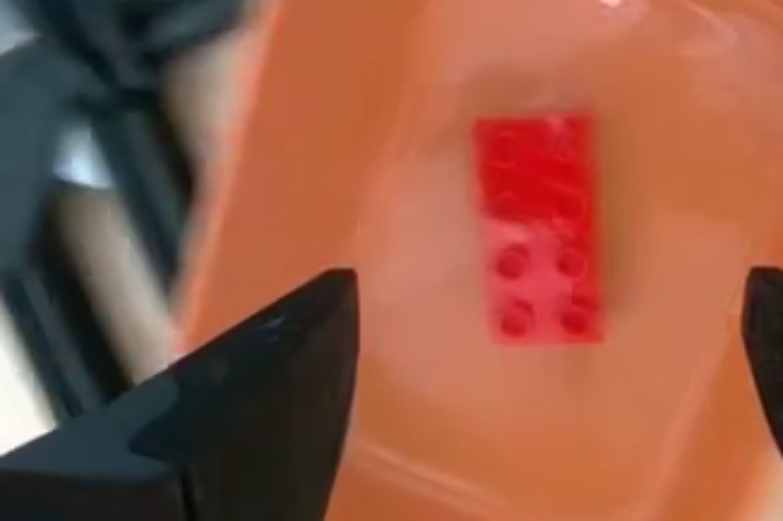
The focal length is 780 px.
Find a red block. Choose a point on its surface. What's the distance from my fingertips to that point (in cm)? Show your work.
Where the fingertips would meet: pixel (553, 314), depth ≈ 11.0 cm
Red block: pixel (544, 226), depth ≈ 20.7 cm
Ahead = object depth - fingertip depth = 20.7 - 11.0 = 9.7 cm
Right of the fingertips ≈ 0.6 cm
Down from the fingertips ≈ -0.6 cm
Total distance = sqrt(ahead^2 + right^2 + down^2) = sqrt(9.7^2 + 0.6^2 + (-0.6)^2) = 9.7 cm
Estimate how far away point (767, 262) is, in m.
0.215
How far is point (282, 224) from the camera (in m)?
0.188
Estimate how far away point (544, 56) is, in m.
0.221
